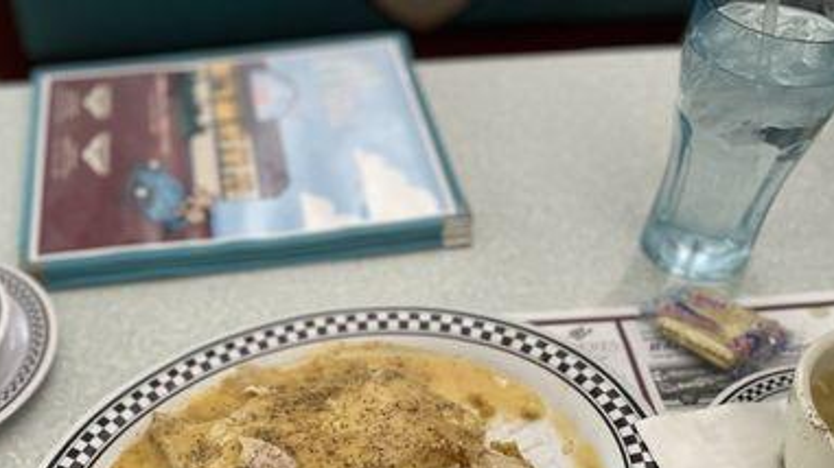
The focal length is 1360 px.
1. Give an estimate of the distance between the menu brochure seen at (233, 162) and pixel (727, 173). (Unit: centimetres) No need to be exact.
30 cm
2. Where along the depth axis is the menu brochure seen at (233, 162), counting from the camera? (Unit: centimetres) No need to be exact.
86 cm
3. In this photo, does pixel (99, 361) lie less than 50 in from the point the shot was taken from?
yes
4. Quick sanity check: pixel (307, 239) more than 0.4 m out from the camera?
yes
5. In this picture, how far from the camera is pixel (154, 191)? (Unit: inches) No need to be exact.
33 in
